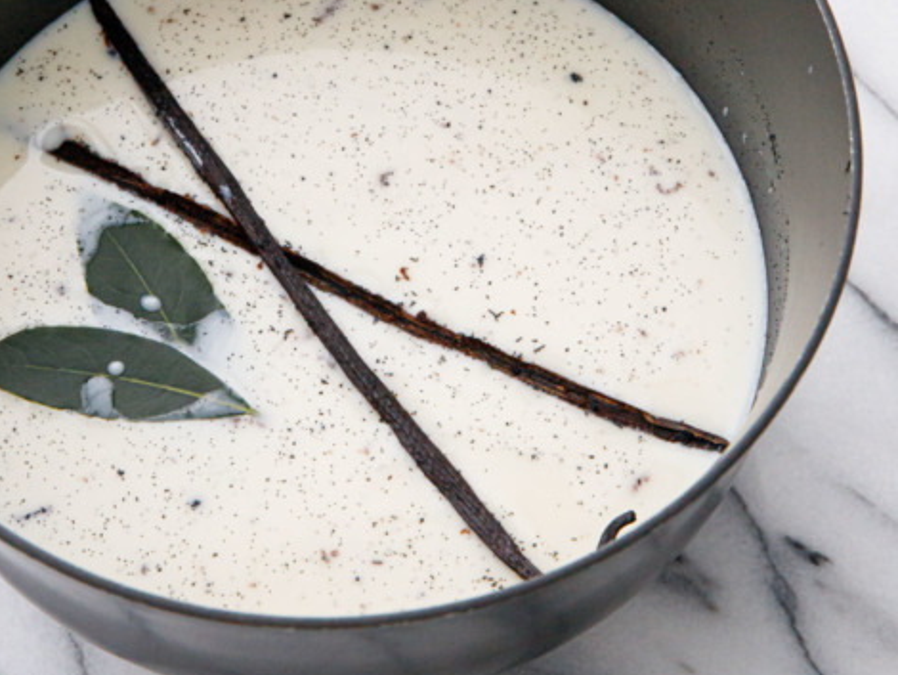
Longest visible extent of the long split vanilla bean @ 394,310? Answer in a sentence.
That's around 15.1 centimeters.
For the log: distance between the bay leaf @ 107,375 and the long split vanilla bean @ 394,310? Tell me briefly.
Approximately 6.1 centimeters.
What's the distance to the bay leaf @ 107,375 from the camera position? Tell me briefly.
Roughly 62.9 centimeters from the viewpoint.
